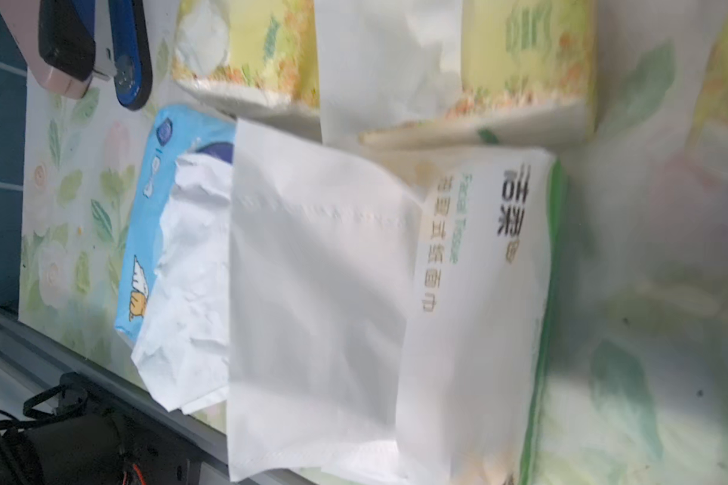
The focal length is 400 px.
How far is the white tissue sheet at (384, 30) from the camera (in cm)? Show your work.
Real span ≈ 5.7 cm
Edge pixels: (316, 30), (461, 30)
Apparent span = 461 - 316 = 145 px
Distance from the camera = focal length · real span / apparent span = 400 · 5.7 / 145 = 15.7 cm
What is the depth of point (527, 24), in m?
0.133
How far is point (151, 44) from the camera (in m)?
0.321
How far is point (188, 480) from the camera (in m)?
0.289
